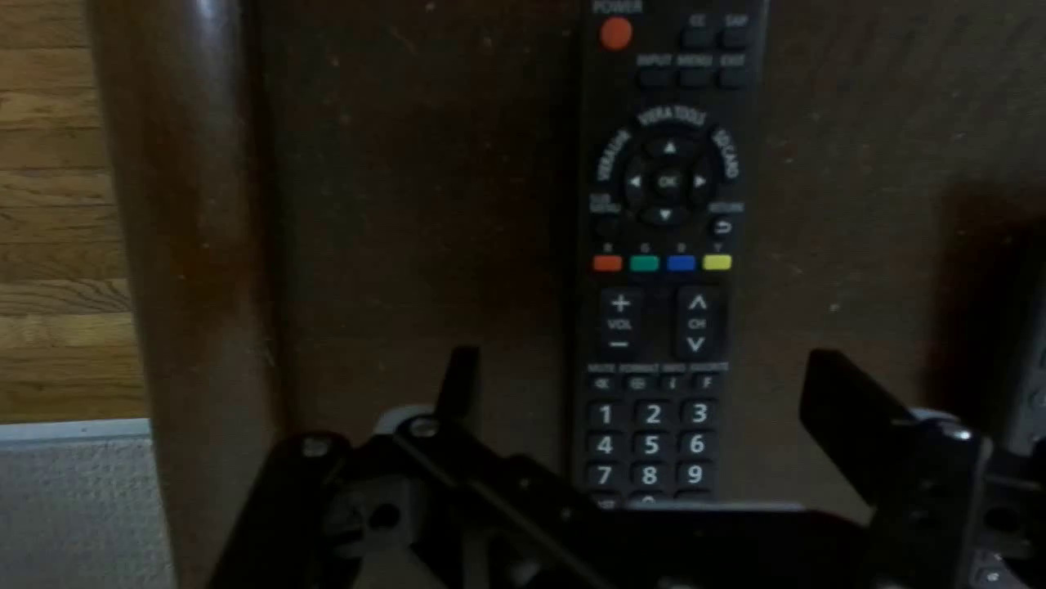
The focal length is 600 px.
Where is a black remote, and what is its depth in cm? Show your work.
Position in the image: (673, 50)
Edges: (577, 251), (735, 255)
Span in pixels = √((735 - 577)² + (255 - 251)²) = 158 px
Actual span ≈ 4.6 cm
Distance from the camera = focal length × actual span / span in pixels = 600 × 4.6 / 158 = 17.5 cm
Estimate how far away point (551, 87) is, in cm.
18.7
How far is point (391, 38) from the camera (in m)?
0.182
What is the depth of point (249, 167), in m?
0.183
